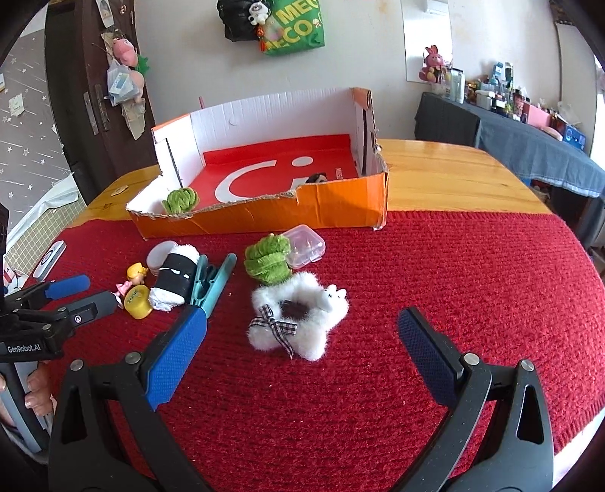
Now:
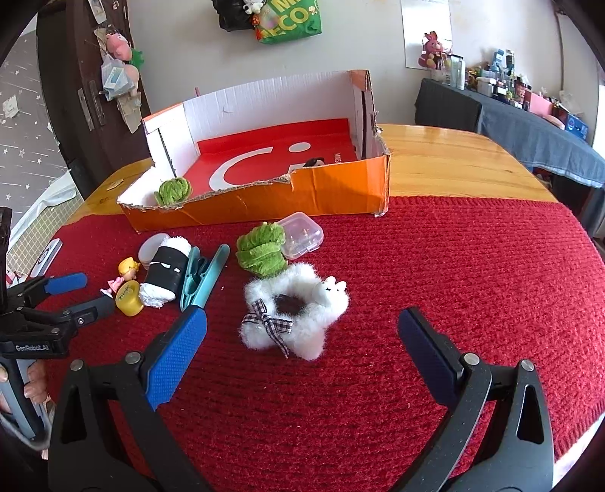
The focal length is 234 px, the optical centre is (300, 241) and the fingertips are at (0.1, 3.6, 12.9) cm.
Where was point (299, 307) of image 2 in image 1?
[303, 312]
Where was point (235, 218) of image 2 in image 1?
[241, 229]
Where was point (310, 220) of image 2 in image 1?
[313, 233]
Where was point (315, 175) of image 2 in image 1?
[319, 191]
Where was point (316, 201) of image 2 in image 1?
[319, 215]
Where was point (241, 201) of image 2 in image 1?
[249, 213]
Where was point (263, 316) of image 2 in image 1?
[270, 320]
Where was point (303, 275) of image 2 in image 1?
[306, 283]
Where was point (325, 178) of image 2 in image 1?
[328, 193]
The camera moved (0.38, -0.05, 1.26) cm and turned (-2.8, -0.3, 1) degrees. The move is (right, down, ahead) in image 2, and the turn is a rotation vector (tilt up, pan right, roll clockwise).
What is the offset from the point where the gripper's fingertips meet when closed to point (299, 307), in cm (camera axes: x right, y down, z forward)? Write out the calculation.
Match in image 1: (303, 312)
Lens distortion: small
Without the rotation = (303, 312) rotated by (2.8, 0.3, -1) degrees = (305, 300)
Shift in y = 300 − 307 = -7 px, too small to triangulate
Estimated depth ≈ 12.8 cm
Right of the camera = (x − centre x) × depth ÷ focal length = (299 − 300) × 12.8 ÷ 234 = -0.1 cm
Down from the camera = (y − centre y) × depth ÷ focal length = (307 − 241) × 12.8 ÷ 234 = 3.6 cm
Offset = (right, down, depth) − fingertips = (-0.1, 3.6, 12.8) − (0.1, 3.6, 12.9) = (-0.2, 0.0, -0.1) cm
Between the fingers? yes
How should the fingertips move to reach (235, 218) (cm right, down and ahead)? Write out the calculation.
Match in image 1: (241, 229)
Lens distortion: small
Without the rotation = (241, 229) rotated by (2.8, 0.3, -1) degrees = (242, 219)
Shift in x = 242 − 235 = 7 px, too small to triangulate
Estimated depth ≈ 20.6 cm
Right of the camera ≈ -5.9 cm
Down from the camera ≈ -2.0 cm
Offset = (right, down, depth) − fingertips = (-5.9, -2.0, 20.6) − (0.1, 3.6, 12.9) = (-6.0, -5.6, 7.7) cm
Between the fingers? no
